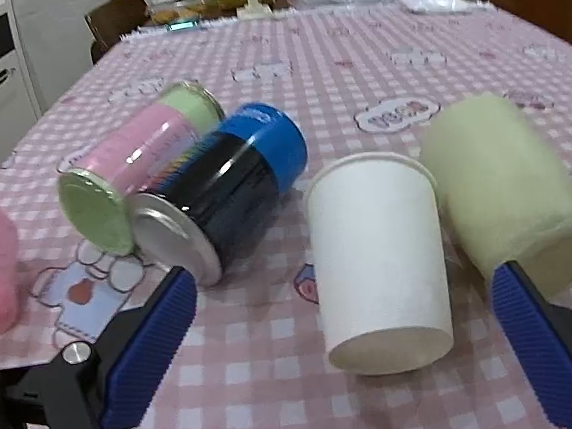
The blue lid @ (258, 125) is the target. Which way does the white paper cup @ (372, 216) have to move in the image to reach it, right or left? Left.
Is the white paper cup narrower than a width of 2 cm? Nope.
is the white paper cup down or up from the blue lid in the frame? Down.
